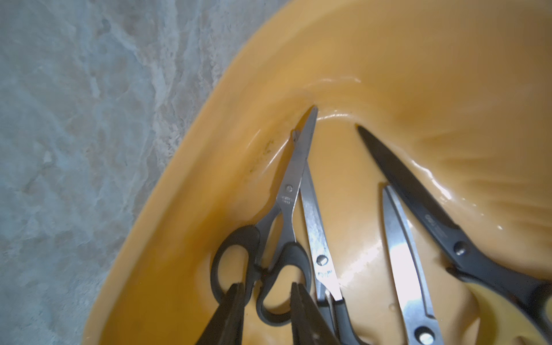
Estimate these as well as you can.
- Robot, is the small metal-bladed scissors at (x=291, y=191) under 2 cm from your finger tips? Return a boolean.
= False
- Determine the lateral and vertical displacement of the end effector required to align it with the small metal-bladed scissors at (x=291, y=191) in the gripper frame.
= Right: 1.1 cm, up: 3.2 cm
